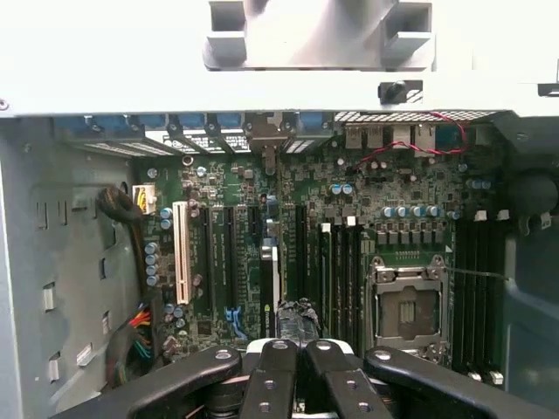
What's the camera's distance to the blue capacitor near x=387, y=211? 29.6 centimeters
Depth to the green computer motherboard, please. 30.0 centimeters
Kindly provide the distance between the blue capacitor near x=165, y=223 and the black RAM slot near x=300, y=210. 11.5 centimeters
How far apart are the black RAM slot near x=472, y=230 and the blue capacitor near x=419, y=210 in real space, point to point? 5.5 centimeters
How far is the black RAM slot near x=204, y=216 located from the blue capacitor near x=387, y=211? 15.6 centimeters
